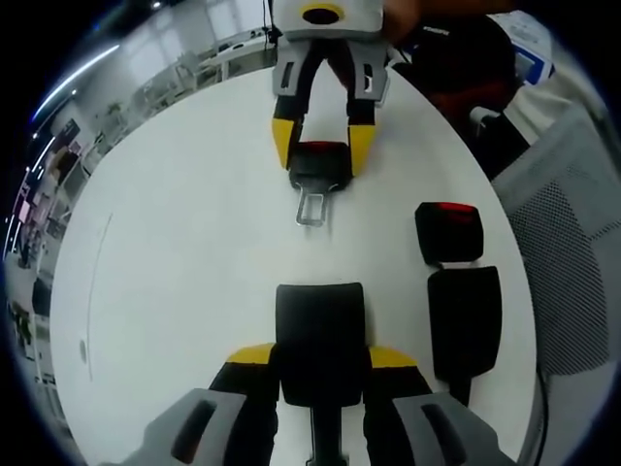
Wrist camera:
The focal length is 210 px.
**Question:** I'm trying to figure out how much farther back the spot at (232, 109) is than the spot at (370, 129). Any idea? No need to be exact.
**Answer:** 0.13 meters.

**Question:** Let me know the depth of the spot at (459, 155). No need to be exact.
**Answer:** 0.19 meters.

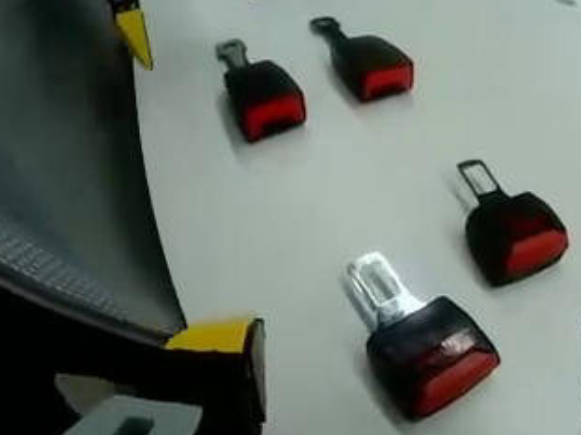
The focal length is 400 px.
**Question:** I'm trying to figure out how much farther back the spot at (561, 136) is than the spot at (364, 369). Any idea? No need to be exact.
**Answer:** 0.09 meters.

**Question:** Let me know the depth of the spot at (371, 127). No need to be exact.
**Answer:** 0.30 meters.

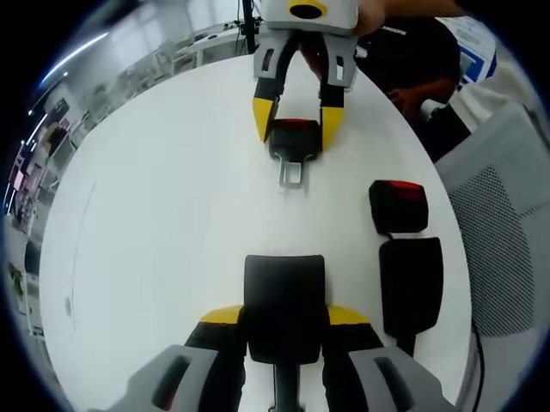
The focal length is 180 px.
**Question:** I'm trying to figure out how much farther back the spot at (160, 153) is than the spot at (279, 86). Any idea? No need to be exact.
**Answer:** 0.05 meters.

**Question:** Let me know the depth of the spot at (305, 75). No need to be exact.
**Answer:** 0.27 meters.

